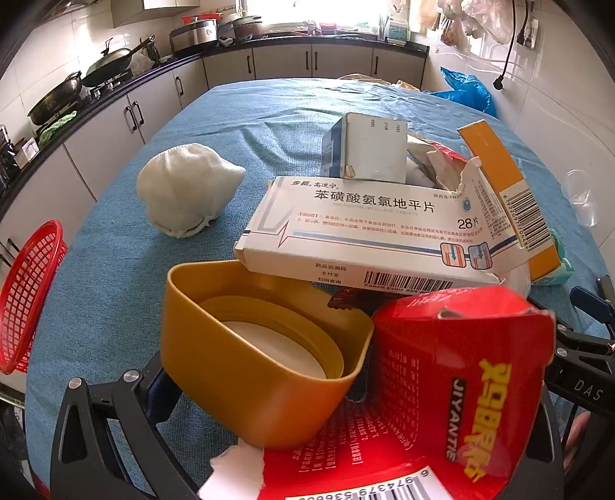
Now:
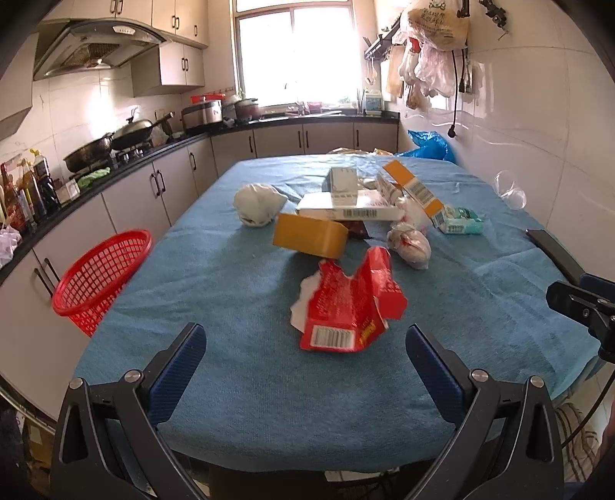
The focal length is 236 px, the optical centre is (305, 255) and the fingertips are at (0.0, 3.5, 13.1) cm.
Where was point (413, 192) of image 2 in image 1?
[515, 215]
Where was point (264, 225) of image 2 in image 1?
[194, 233]
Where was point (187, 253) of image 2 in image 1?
[83, 298]
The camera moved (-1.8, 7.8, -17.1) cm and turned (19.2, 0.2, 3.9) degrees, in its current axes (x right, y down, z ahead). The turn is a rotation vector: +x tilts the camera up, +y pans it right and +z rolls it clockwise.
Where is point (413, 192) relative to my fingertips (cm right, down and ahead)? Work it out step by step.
Same point in image 1: (515, 215)
Lens distortion: too large to triangulate
Depth by eye ≈ 26.7 cm
Right of the camera ≈ 13.4 cm
Down from the camera ≈ -7.8 cm
Offset = (right, down, depth) − fingertips = (13.4, -7.8, 26.7) − (0.0, 3.5, 13.1) = (13.4, -11.3, 13.6) cm
Between the fingers? no
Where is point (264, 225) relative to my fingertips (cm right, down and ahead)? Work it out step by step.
Same point in image 1: (194, 233)
Lens distortion: small
Without the rotation = (194, 233) rotated by (-19.2, -0.2, -3.9) degrees = (191, 321)
Shift in y = 321 − 225 = 96 px
Pixels from centre = 321 − 255 = 66 px
Depth = (focal length × move down − pixels from centre × move ahead) ÷ shift = (236 × 7.8 − 66 × (-17.1)) ÷ 96 = (1840.8 − (-1128.6)) ÷ 96 = 2969.4 ÷ 96 = 30.9 cm
Right of the camera ≈ -5.5 cm
Down from the camera ≈ -4.0 cm
Offset = (right, down, depth) − fingertips = (-5.5, -4.0, 30.9) − (0.0, 3.5, 13.1) = (-5.5, -7.5, 17.8) cm
Between the fingers? no
